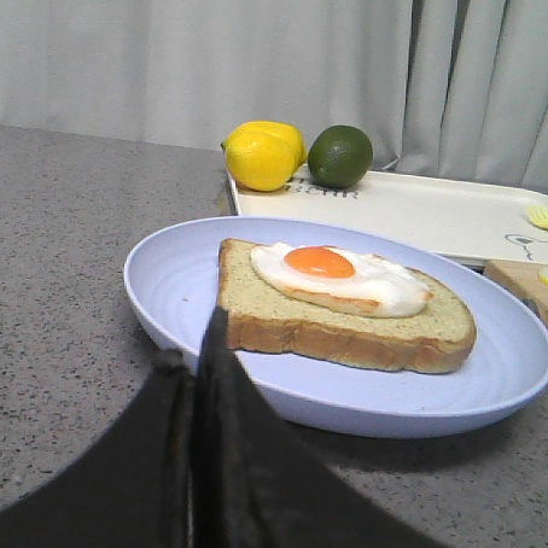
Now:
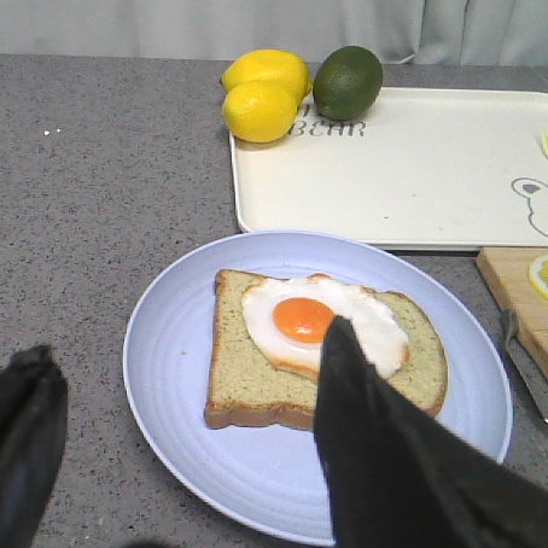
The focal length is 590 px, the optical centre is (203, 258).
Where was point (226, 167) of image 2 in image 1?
[225, 201]
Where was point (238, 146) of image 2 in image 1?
[238, 189]
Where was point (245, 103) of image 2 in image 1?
[248, 144]
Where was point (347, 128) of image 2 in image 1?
[340, 193]
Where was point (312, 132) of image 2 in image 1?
[307, 191]
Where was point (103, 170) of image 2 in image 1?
[104, 193]
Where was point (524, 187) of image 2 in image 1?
[518, 239]
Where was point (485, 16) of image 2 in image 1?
[459, 131]
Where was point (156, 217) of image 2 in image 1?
[156, 223]
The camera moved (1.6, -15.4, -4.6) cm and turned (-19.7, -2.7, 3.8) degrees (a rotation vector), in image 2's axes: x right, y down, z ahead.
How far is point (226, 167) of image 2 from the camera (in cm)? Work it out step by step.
Match in image 1: (225, 201)
Lens distortion: small
Corrected for the turn = (225, 201) rotated by (19.7, 2.7, -3.8) degrees = (245, -23)
Parallax in y = -23 - 167 = -190 px
Pixels from centre = -23 - 258 = -281 px
Depth = (focal length * move down - pixels from centre * move ahead) / parallax = (590 * (-15.4) - (-281) * (-4.6)) / (-190) = (-9086 - 1292.6) / (-190) = -10378.6 / (-190) = 54.6 cm
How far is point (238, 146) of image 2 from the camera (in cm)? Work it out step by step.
Match in image 1: (238, 189)
Lens distortion: small
Corrected for the turn = (238, 189) rotated by (19.7, 2.7, -3.8) degrees = (259, -39)
Parallax in y = -39 - 146 = -185 px
Pixels from centre = -39 - 258 = -297 px
Depth = (focal length * move down - pixels from centre * move ahead) / parallax = (590 * (-15.4) - (-297) * (-4.6)) / (-185) = (-9086 - 1366.2) / (-185) = -10452.2 / (-185) = 56.5 cm
